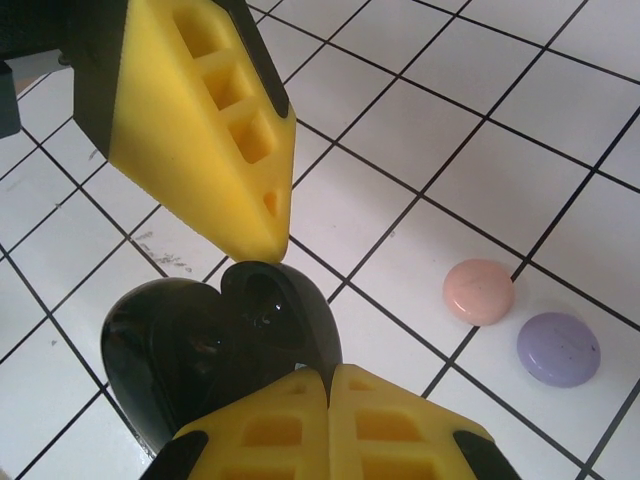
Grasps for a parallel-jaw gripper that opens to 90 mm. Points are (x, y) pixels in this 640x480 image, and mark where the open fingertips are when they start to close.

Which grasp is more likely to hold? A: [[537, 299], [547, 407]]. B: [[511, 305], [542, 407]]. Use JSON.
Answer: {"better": "A", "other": "slips"}

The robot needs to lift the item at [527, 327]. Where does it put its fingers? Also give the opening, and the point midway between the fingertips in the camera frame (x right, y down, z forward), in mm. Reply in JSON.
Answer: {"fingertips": [[522, 305], [585, 402]], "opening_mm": 71, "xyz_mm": [161, 74, 271]}

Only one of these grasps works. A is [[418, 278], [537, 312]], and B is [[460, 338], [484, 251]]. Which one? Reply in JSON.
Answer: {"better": "B", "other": "blocked"}

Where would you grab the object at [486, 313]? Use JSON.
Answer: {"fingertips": [[424, 281], [531, 304]]}

